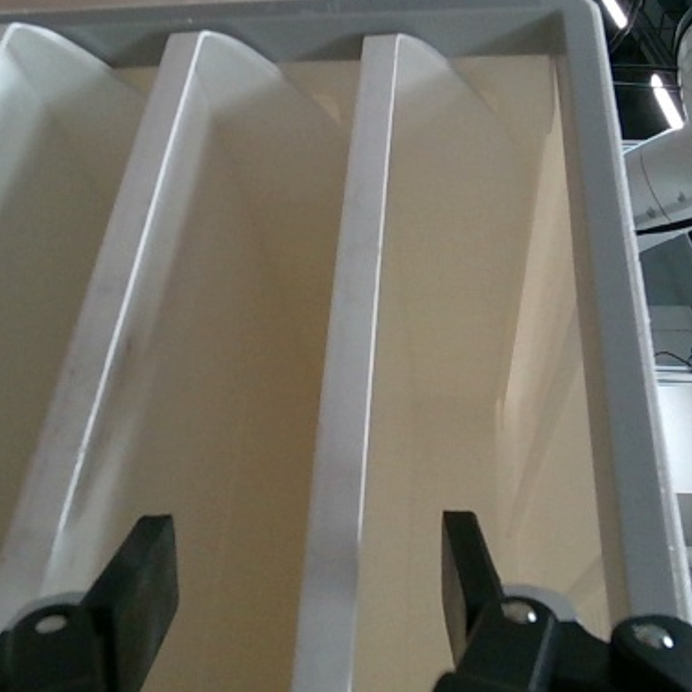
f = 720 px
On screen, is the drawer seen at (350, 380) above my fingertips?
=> Yes.
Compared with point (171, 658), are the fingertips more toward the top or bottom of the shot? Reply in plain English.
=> The fingertips are nearer the top of the shot than point (171, 658).
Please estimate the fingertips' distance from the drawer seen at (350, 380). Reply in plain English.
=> Measured at the fingertips, my distance to the drawer seen at (350, 380) is 3.9 centimeters.
